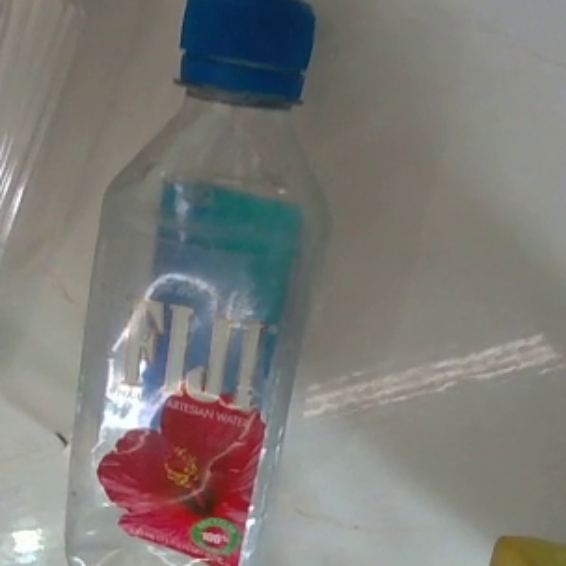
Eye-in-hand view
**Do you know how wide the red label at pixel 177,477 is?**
3.5 centimeters

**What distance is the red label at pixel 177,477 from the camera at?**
18.3 centimeters

